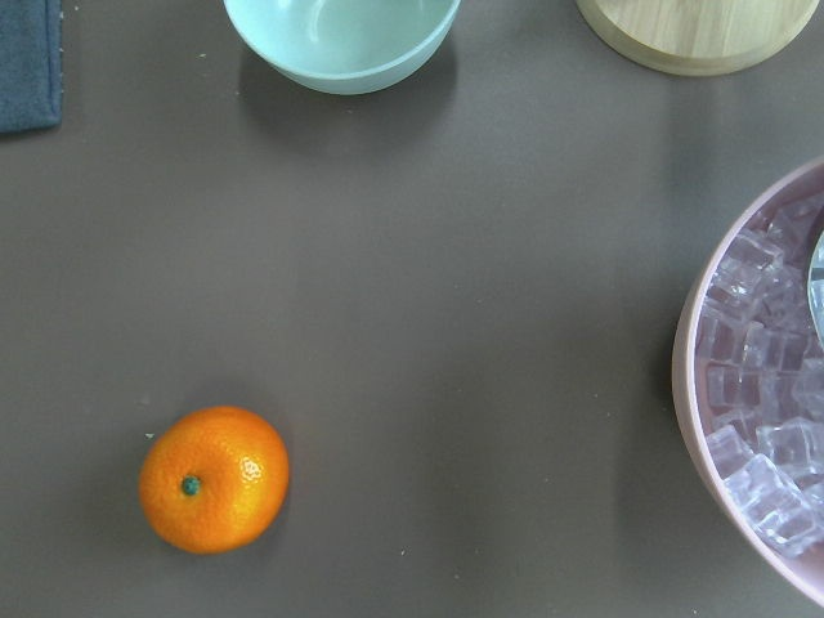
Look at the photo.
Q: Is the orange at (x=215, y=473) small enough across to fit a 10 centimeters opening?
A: yes
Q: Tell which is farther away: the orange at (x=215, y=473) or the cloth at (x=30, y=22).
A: the cloth
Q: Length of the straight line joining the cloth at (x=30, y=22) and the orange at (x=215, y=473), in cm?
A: 31.8 centimeters
